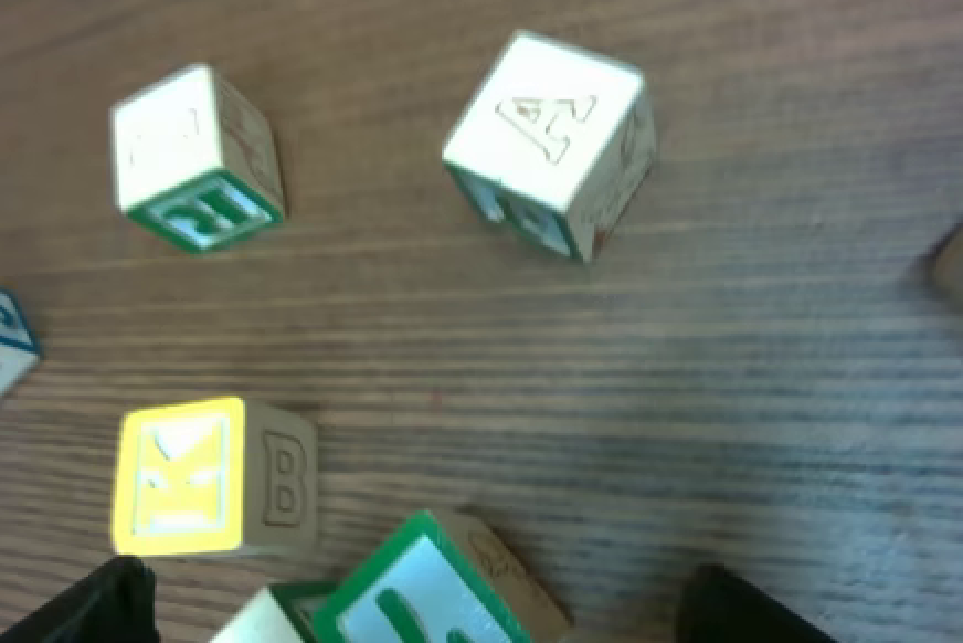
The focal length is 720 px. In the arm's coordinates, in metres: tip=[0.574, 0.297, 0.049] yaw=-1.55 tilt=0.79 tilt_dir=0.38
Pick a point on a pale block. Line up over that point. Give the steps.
Pale block: at (553, 142)
Where the gripper would land: (481, 591)
Offset right in the picture ≈ 0.015 m
Offset up in the picture ≈ 0.080 m
Picture right, in the arm's axes = (cos(yaw), sin(yaw)) = (cos(-1.55), sin(-1.55)) = (0.021, -1.000)
Picture up, in the arm's axes = (-sin(yaw), cos(yaw)) = (1.000, 0.021)
Move = offset right × picture right + offset up × picture up = 0.015 × (0.021, -1.000) + 0.080 × (1.000, 0.021) = (0.080, -0.013) m
Target = tip + move = (0.574, 0.297) + (0.080, -0.013) = (0.654, 0.284) m
Distance to move = √(0.080² + (-0.013)²) = 0.081 m
Lined up before the move (within 0.02 m)? 0.081 ≥ 0.02, so no
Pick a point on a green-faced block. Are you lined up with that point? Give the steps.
Green-faced block: at (193, 140)
Where the gripper would land: (481, 591)
Offset right in the picture ≈ -0.069 m
Offset up in the picture ≈ 0.097 m
Picture right, in the arm's axes = (cos(yaw), sin(yaw)) = (cos(-1.55), sin(-1.55)) = (0.021, -1.000)
Picture up, in the arm's axes = (-sin(yaw), cos(yaw)) = (1.000, 0.021)
Move = offset right × picture right + offset up × picture up = -0.069 × (0.021, -1.000) + 0.097 × (1.000, 0.021) = (0.096, 0.071) m
Target = tip + move = (0.574, 0.297) + (0.096, 0.071) = (0.670, 0.368) m
Distance to move = √(0.096² + 0.071²) = 0.119 m
Lined up (within 0.02 m)? 0.119 ≥ 0.02, so no
